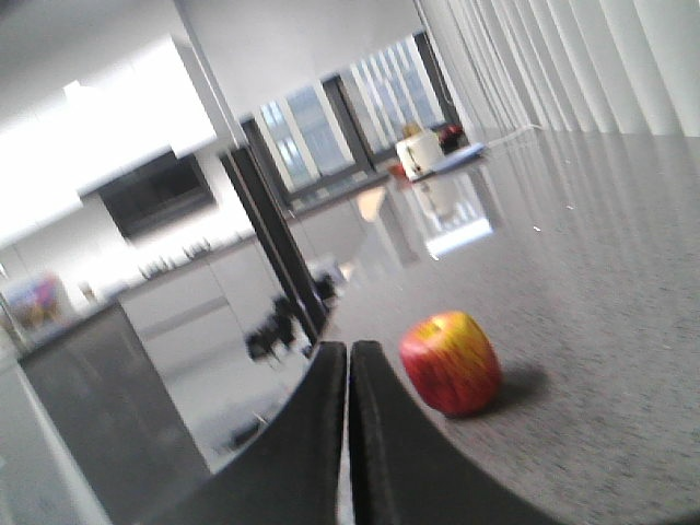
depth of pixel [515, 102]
approximately 7.4 feet
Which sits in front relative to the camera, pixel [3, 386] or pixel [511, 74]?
pixel [3, 386]
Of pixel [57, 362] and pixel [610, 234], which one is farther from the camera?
pixel [57, 362]
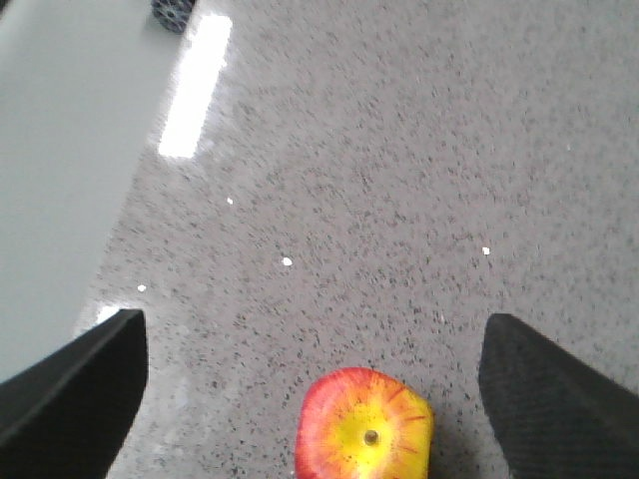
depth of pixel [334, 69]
approximately 1.4 feet
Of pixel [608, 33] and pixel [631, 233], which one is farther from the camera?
pixel [608, 33]
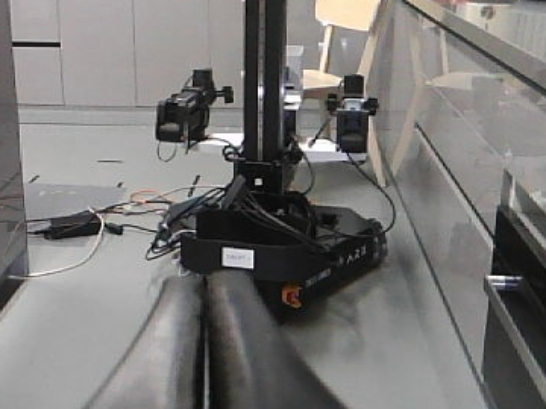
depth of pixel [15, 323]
approximately 6.6 feet
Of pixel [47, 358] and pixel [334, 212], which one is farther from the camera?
pixel [334, 212]
